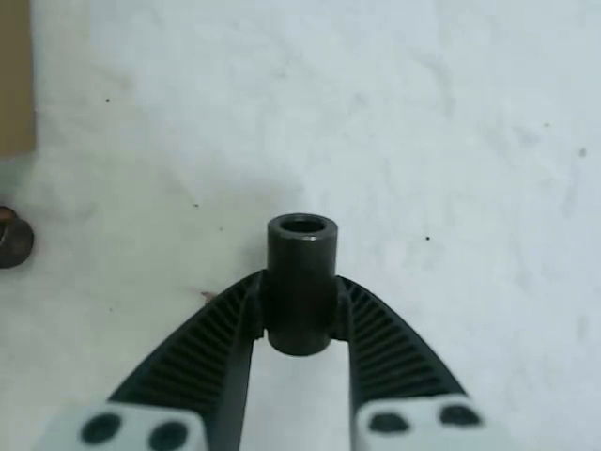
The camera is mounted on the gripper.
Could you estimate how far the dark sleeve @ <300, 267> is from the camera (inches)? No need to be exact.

approximately 4 inches

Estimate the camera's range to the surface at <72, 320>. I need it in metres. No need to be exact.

approximately 0.14 metres

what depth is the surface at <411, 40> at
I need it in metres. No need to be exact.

approximately 0.12 metres

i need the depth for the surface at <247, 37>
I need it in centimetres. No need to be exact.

approximately 12 centimetres

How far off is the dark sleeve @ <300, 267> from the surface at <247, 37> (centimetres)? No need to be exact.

approximately 7 centimetres

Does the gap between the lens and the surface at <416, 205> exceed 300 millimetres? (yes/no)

no

